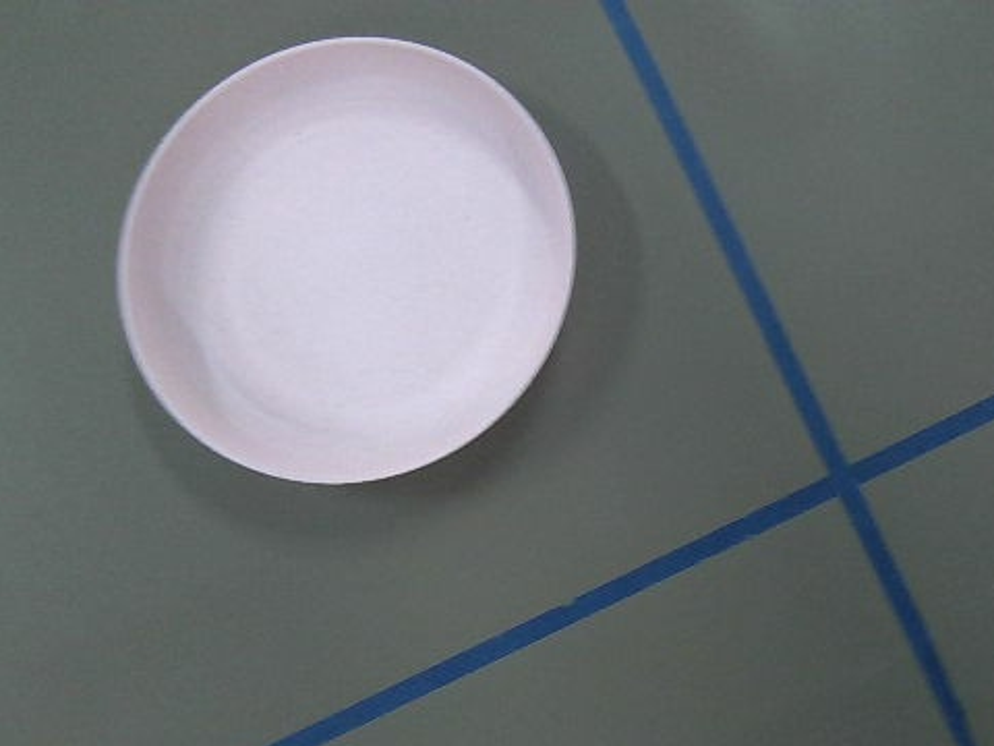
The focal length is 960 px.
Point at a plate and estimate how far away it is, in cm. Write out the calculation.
Position in the image: (348, 249)
Edges: (119, 260), (574, 260)
Span in the image = 574 − 119 = 455 px
Physical span ≈ 19.6 cm
Depth = focal length × physical span ÷ span in the image = 960 × 19.6 ÷ 455 = 41.4 cm
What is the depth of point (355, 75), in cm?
43.5
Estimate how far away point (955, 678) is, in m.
0.428
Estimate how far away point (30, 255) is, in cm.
44.9
